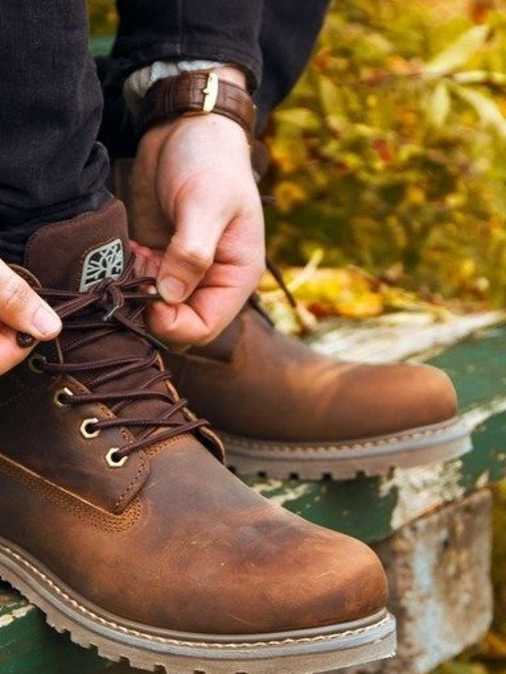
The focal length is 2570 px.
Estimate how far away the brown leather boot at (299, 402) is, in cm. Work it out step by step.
Opposite edges: (168, 353), (460, 456)
Physical size ≈ 18.8 cm
Size in the image = sqrt((460 - 168)^2 + (456 - 353)^2) = 310 px
Distance = focal length * physical size / size in the image = 2570 * 18.8 / 310 = 155.9 cm
